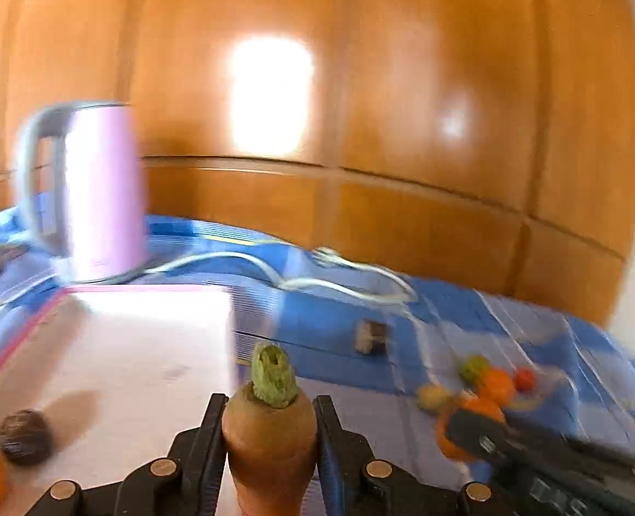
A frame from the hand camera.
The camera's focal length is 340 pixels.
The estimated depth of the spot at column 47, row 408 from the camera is 163 mm.
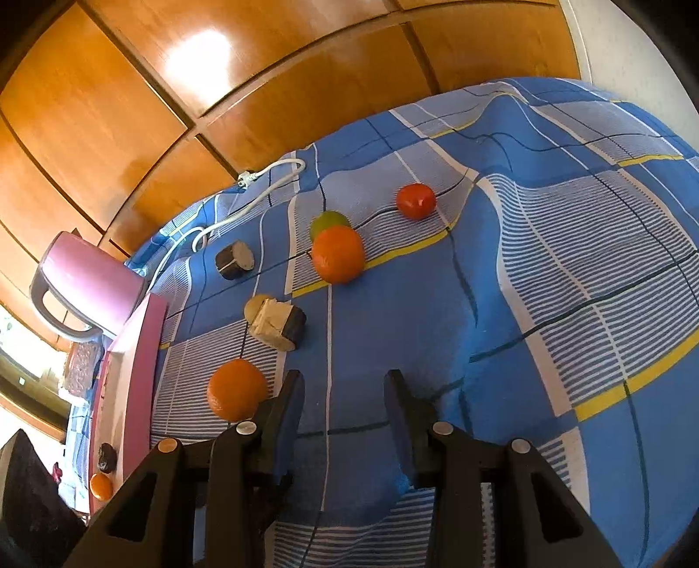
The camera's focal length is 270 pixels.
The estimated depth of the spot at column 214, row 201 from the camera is 418 mm.
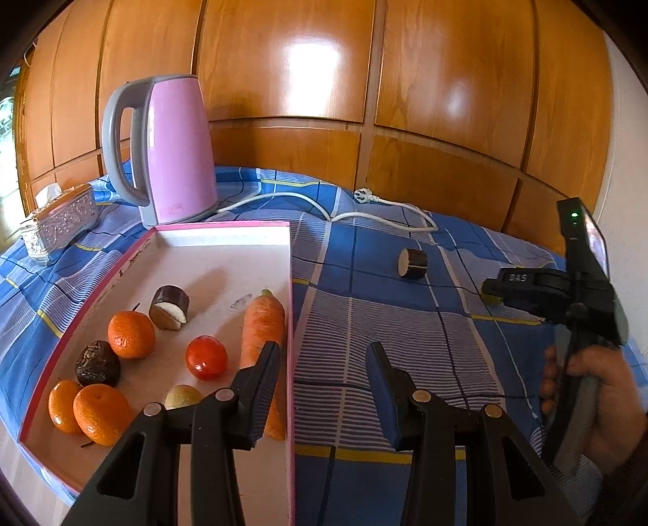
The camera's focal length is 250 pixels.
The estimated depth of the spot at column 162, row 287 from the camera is 172 mm.
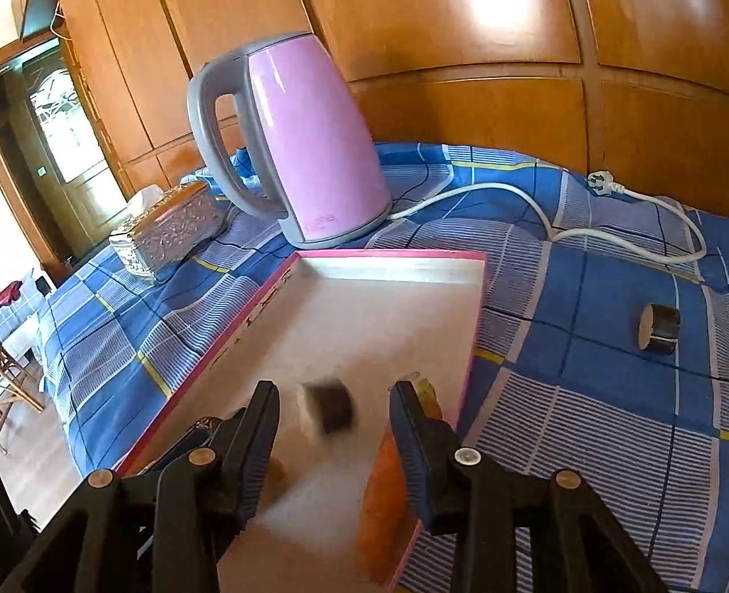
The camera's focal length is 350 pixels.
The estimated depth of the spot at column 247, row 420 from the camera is 92 mm.
